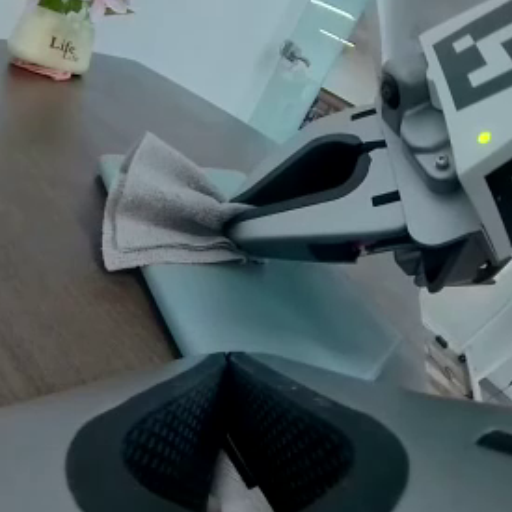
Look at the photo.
(1) Who is nearer to the camera, the gray cloth @ x=168, y=213 or the cream flower pot @ x=47, y=38? Answer in a sentence.
Solution: Between the gray cloth @ x=168, y=213 and the cream flower pot @ x=47, y=38, the lens is nearest to the gray cloth.
(2) The gray cloth @ x=168, y=213: how wide? Tell me briefly.
Solution: The true width of the gray cloth @ x=168, y=213 is 3.0 inches.
